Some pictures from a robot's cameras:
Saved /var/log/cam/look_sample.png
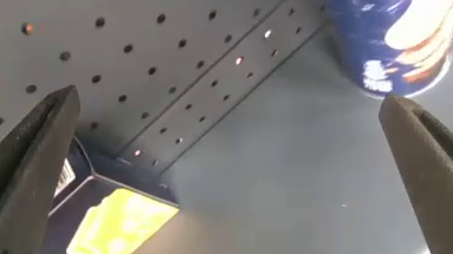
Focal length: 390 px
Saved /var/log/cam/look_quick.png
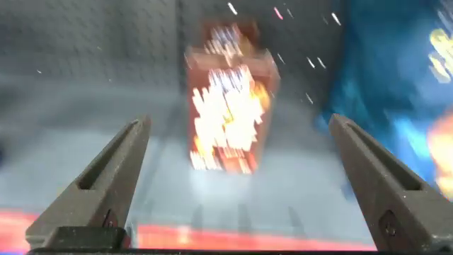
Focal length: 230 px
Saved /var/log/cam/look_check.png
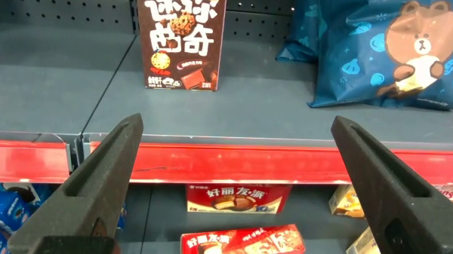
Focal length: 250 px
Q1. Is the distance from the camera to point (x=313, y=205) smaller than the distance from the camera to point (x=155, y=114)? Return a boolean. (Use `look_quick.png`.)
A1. true

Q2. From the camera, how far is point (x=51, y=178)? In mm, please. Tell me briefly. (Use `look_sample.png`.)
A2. Estimated at 101 millimeters.

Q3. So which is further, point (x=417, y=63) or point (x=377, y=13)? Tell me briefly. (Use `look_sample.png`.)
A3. Point (x=417, y=63), I'd say.

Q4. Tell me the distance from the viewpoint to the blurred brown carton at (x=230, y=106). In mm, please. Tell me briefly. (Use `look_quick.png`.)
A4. Depth: 260 millimeters.

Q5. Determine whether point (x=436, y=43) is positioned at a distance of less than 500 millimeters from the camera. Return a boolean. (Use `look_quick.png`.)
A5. true

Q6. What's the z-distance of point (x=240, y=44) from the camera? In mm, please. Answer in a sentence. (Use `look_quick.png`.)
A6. That's 382 millimeters.

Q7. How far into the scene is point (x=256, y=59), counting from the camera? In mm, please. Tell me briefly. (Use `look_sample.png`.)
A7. Around 283 millimeters.

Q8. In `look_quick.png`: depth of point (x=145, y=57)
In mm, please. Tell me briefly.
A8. About 445 millimeters.

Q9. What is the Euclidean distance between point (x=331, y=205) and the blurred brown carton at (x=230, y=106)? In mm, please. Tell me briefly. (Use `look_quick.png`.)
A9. Close to 182 millimeters.

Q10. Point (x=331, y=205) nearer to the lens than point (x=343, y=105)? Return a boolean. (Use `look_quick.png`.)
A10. true

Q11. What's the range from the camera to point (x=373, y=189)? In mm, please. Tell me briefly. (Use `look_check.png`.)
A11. Estimated at 91 millimeters.

